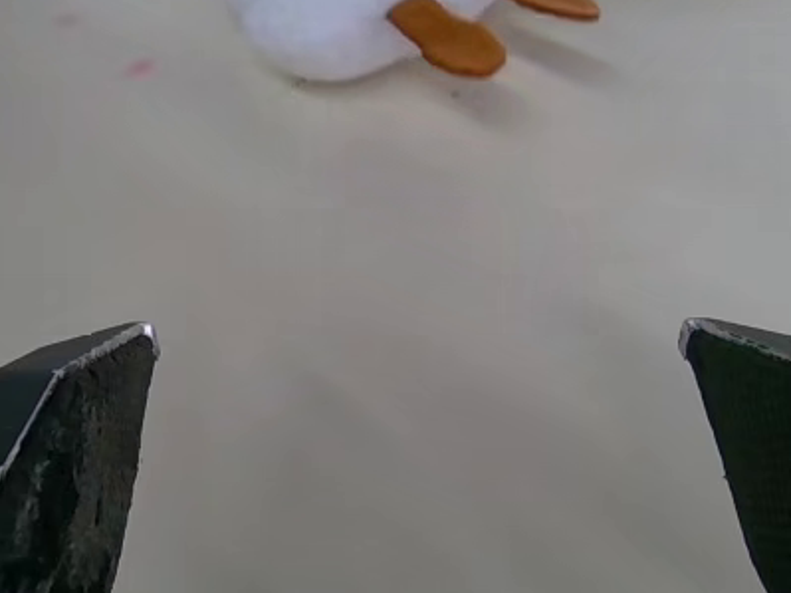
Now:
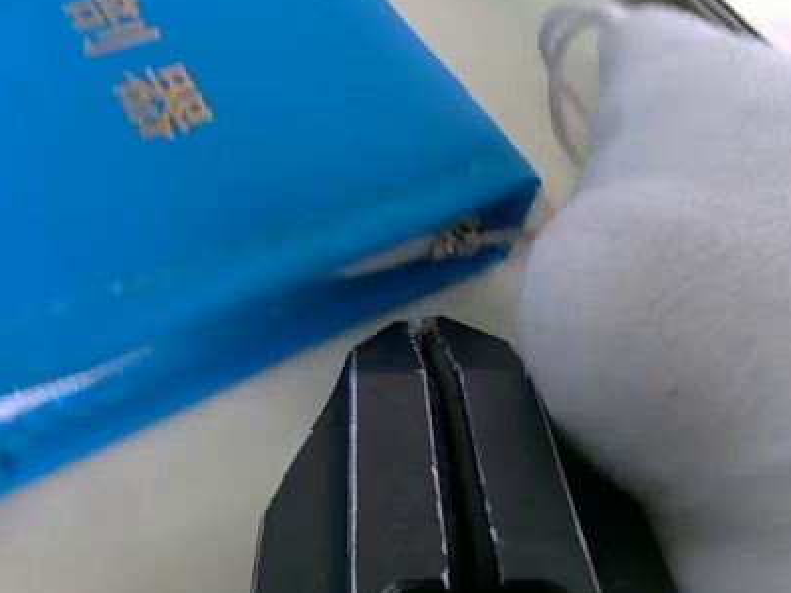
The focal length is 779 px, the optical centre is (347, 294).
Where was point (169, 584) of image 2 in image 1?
[205, 105]
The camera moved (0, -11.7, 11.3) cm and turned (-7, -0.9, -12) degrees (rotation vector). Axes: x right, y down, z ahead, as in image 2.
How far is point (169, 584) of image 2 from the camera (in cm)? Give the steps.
In image 1: (205, 105)
Lens distortion: small
With the camera's turn undone = (205, 105) rotated by (7, 0.9, 12) degrees = (266, -24)
Shift in y = -24 - 584 = -608 px
Pixels from centre = -24 - 294 = -318 px
Depth = (focal length * move down - pixels from centre * move ahead) / shift = (779 * (-11.7) - (-318) * 11.3) / (-608) = (-9114.3 - (-3593.4)) / (-608) = -5520.9 / (-608) = 9.1 cm
